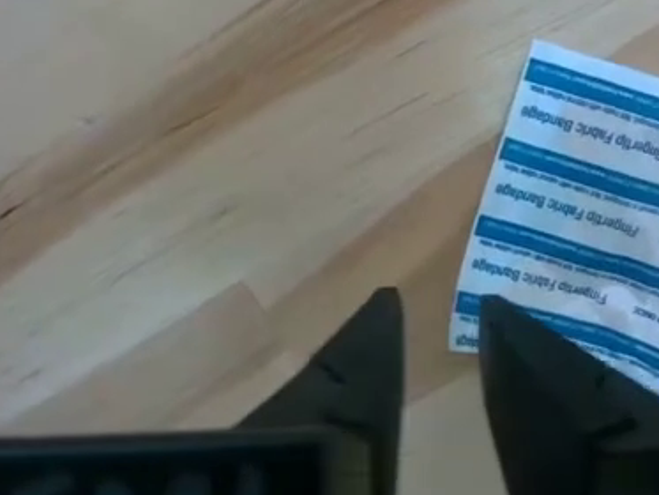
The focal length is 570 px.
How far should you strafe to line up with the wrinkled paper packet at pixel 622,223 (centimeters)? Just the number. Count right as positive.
+4
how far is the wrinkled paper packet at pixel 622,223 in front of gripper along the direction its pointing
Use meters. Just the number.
0.01
